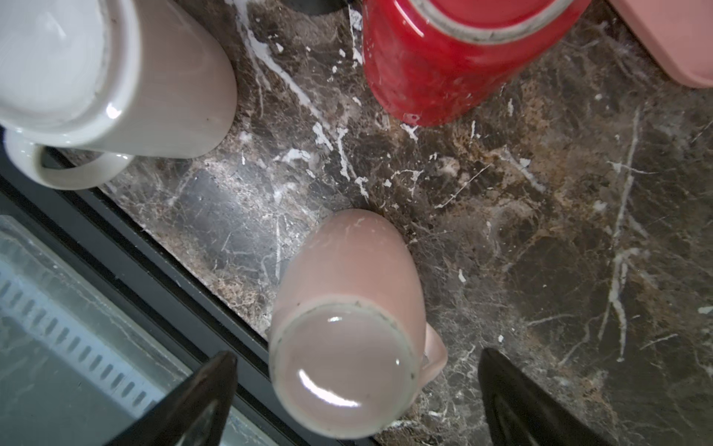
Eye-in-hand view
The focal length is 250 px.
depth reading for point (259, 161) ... 17.8 cm.
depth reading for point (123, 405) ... 21.2 cm.
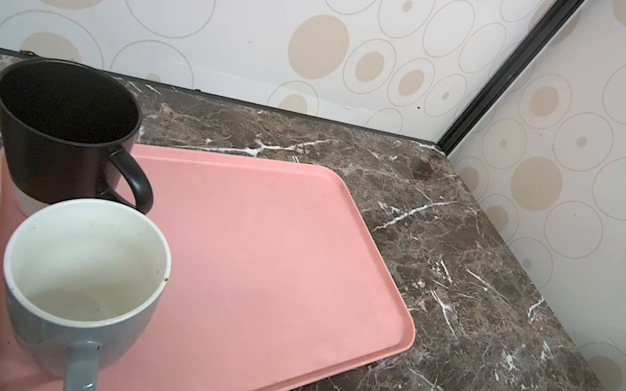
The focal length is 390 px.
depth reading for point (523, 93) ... 78.6 cm.
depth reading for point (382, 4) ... 60.8 cm.
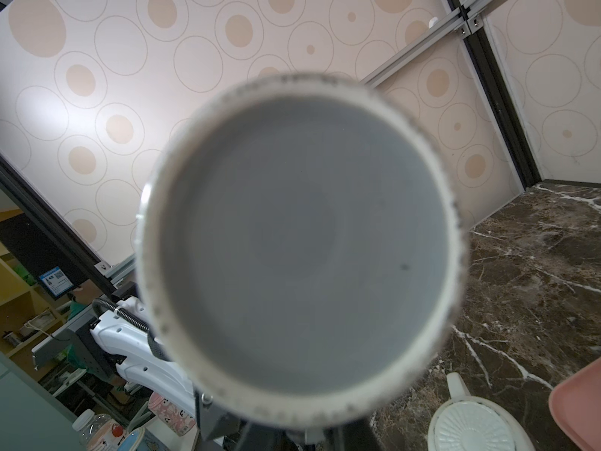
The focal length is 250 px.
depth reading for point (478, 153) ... 64.2 cm.
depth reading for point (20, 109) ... 55.7 cm.
